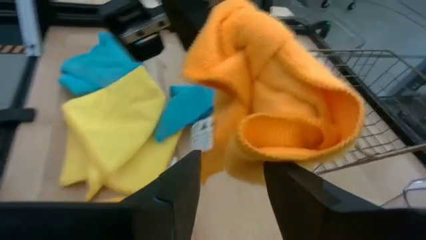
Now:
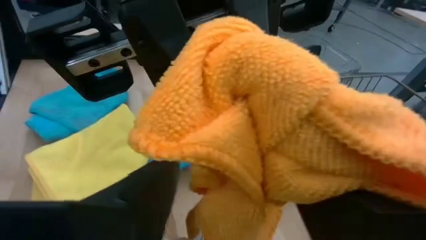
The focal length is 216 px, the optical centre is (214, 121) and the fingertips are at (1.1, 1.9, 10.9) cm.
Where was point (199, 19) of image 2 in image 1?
out of view
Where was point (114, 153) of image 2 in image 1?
[132, 106]
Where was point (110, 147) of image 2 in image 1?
[129, 101]
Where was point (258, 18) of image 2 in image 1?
out of view
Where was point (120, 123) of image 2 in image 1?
[138, 80]
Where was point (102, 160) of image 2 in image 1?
[123, 112]
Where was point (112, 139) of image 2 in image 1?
[130, 95]
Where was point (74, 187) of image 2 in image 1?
[101, 132]
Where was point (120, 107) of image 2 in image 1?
[137, 69]
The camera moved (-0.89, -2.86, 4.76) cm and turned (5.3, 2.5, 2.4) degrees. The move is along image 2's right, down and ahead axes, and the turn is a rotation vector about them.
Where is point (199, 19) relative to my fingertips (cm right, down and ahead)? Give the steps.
In image 1: out of view, so can't triangulate
Depth ≈ 12.9 cm
Right of the camera = (x − centre x) × depth / focal length = (199 − 214) × 12.9 / 216 = -0.9 cm
Down from the camera = (y − centre y) × depth / focal length = (19 − 121) × 12.9 / 216 = -6.1 cm
Offset = (right, down, depth) − fingertips = (-0.9, -6.1, 12.9) − (1.1, 1.9, 10.9) = (-2.0, -8.0, 2.0) cm
Between the fingers? no
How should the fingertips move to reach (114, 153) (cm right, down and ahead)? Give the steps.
In image 1: (132, 106)
Lens distortion: small
Corrected for the turn = (132, 106) rotated by (-5.3, -2.5, -2.4) degrees = (121, 130)
Parallax in y = 130 − 153 = -23 px
Pixels from centre = 130 − 121 = 9 px
Depth = (focal length × move down − pixels from centre × move ahead) / parallax = (216 × (-2.86) − 9 × 4.76) / (-23) = (-617.76 − 42.84) / (-23) = -660.6 / (-23) = 28.7 cm
Right of the camera ≈ -13.5 cm
Down from the camera ≈ 4.2 cm
Offset = (right, down, depth) − fingertips = (-13.5, 4.2, 28.7) − (1.1, 1.9, 10.9) = (-14.6, 2.3, 17.8) cm
Between the fingers? no
